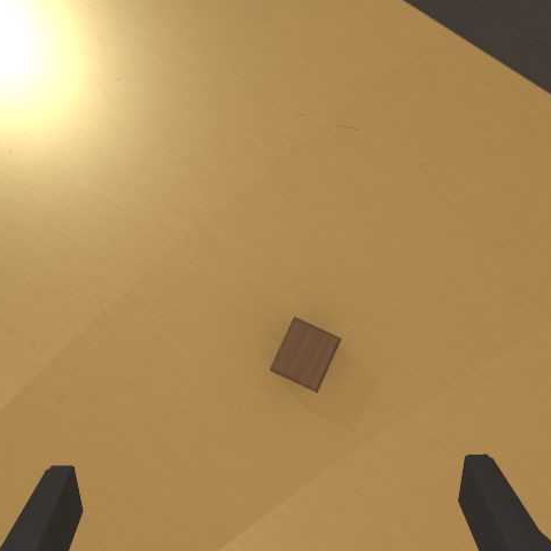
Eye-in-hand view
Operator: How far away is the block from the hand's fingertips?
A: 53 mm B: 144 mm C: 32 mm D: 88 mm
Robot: D
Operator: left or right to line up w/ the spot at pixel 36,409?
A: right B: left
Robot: B
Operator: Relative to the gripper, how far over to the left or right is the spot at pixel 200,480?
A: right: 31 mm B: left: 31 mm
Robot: B
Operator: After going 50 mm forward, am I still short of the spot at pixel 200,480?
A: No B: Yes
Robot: B
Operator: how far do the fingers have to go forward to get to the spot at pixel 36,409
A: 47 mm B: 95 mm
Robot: B
